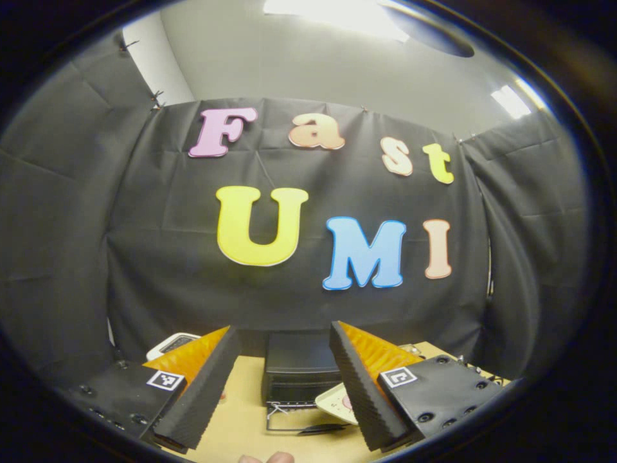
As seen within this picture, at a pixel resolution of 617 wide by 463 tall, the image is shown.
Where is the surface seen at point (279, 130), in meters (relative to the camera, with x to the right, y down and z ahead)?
(-0.116, -0.527, 0.836)

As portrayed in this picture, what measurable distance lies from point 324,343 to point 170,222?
0.736 meters

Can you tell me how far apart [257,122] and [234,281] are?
2.665 ft

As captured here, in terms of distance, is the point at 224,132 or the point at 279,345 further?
the point at 224,132

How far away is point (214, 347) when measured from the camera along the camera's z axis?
0.326ft

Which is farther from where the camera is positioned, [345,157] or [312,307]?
[345,157]

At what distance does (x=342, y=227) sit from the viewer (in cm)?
78.2

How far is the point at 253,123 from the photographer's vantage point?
0.826m

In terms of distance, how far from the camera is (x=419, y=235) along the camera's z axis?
2.759ft

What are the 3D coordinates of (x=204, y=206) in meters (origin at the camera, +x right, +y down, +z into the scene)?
(-0.394, -0.113, 0.709)

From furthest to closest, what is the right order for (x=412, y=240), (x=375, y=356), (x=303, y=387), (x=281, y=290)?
(x=412, y=240)
(x=281, y=290)
(x=303, y=387)
(x=375, y=356)

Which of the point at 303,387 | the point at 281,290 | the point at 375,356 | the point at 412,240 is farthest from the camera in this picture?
the point at 412,240

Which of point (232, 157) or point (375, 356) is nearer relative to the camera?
point (375, 356)

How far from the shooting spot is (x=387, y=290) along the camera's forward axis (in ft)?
2.546

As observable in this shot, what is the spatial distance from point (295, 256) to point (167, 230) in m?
0.509

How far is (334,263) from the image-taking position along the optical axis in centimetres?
76.4

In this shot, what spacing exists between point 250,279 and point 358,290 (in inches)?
16.34

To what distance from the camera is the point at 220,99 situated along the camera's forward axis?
82.2 cm

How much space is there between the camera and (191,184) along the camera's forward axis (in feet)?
2.333

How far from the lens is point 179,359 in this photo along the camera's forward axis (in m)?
0.076

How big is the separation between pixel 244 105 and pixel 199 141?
0.337 m

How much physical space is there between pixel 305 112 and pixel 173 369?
111.1 centimetres

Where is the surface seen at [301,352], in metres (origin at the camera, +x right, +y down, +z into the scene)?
(-0.006, 0.371, 0.467)
